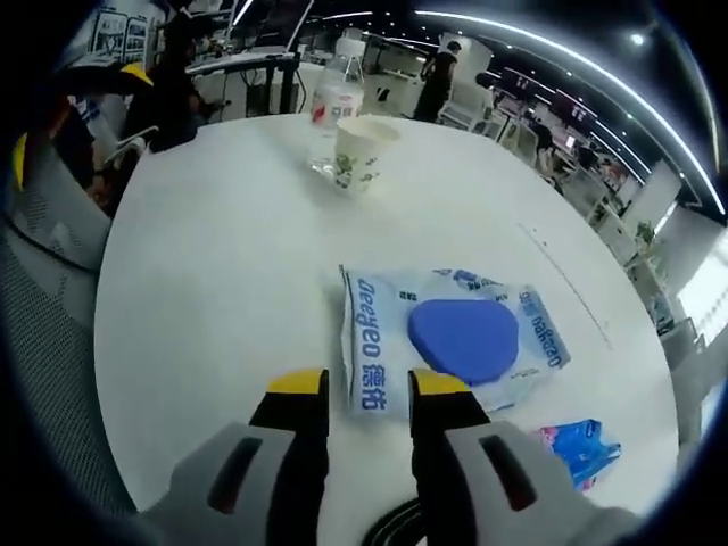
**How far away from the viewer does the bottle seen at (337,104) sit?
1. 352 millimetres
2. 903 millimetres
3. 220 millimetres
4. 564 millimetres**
3

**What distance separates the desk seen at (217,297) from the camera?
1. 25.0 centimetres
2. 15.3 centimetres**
2

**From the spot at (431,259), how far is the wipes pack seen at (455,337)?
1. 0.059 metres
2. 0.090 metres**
2

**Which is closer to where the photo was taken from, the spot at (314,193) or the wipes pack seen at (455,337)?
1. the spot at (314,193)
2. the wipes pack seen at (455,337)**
2

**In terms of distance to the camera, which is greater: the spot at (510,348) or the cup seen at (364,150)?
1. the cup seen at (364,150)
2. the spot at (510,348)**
1

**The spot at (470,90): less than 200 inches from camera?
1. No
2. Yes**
2

